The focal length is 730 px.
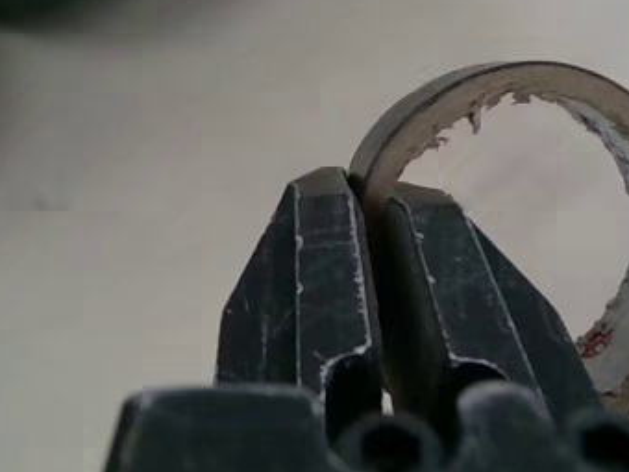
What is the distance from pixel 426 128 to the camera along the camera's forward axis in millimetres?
98

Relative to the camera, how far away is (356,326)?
67mm

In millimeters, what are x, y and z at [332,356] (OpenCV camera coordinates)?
(2, 10, 64)

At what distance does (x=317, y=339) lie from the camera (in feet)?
0.22

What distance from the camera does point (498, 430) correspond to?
0.198ft

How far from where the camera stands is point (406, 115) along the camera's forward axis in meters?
0.10

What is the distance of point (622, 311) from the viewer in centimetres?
11.9

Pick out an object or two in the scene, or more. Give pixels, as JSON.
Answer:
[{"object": "small tape roll", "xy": [600, 221]}]

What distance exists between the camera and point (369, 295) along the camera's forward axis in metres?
0.07

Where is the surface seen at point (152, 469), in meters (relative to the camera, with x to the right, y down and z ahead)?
(-0.012, 0.018, 0.057)

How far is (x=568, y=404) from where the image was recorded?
0.212ft
